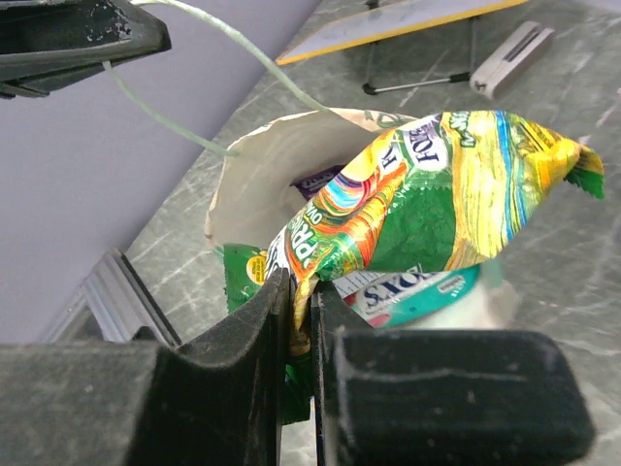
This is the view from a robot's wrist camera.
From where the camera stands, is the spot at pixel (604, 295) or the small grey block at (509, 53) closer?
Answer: Should be the spot at pixel (604, 295).
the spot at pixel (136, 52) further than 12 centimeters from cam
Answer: yes
